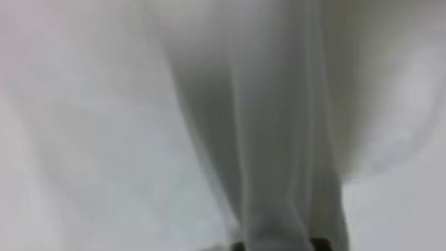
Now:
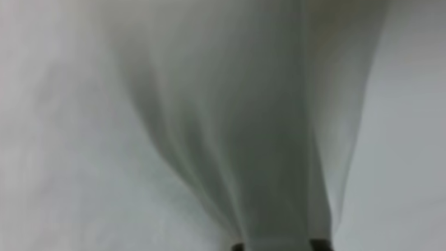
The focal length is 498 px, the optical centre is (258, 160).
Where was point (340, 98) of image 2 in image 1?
out of view
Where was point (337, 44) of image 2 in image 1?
out of view
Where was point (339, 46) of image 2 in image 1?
out of view
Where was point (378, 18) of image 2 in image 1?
out of view
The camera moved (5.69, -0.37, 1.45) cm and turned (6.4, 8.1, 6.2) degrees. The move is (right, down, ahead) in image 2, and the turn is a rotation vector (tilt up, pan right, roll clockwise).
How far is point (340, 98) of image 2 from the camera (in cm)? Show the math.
Same point in image 1: out of view, so can't triangulate
Estimated depth ≈ 25.1 cm
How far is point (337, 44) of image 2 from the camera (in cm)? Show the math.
Same point in image 1: out of view, so can't triangulate
Estimated depth ≈ 24.6 cm
